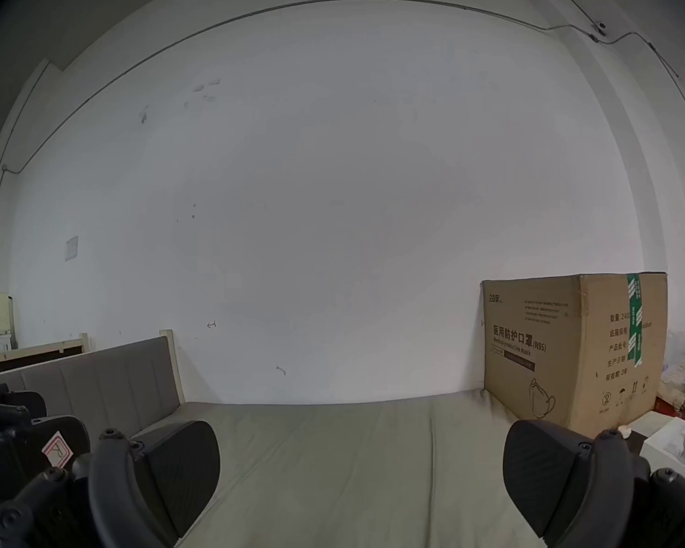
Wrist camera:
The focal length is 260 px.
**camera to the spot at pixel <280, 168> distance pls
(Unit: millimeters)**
Estimated at 1174 mm.

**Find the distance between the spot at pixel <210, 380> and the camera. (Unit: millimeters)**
It's 1125 mm away.

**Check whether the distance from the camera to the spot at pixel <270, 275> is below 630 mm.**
no

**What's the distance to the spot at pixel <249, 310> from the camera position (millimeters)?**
It's about 1136 mm away.

